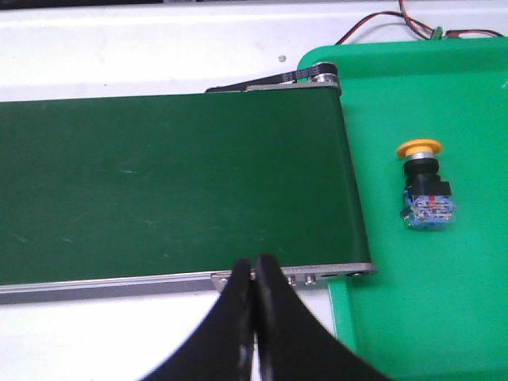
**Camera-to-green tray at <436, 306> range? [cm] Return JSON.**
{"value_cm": 31.8}

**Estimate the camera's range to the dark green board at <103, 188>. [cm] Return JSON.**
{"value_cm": 28.5}

